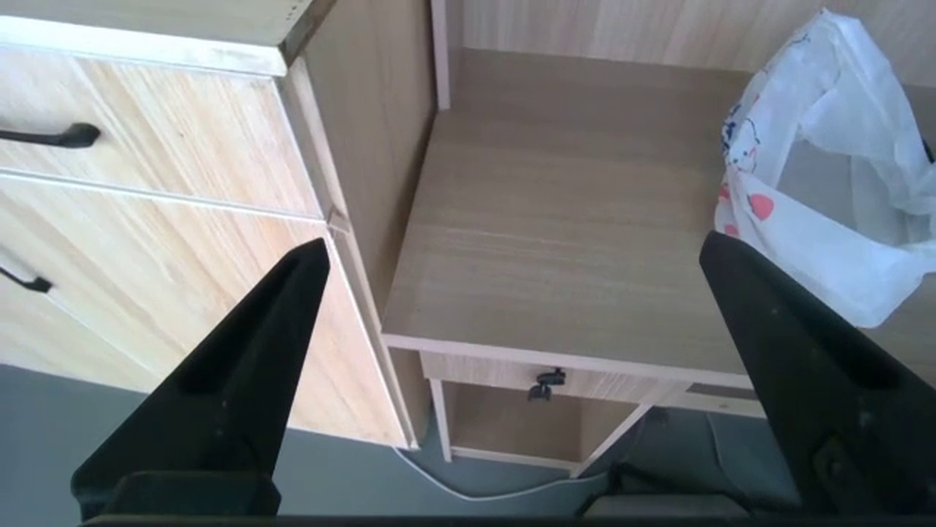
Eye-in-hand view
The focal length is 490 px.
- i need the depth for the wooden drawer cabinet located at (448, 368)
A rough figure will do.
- 55 centimeters
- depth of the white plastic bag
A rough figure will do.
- 58 centimeters
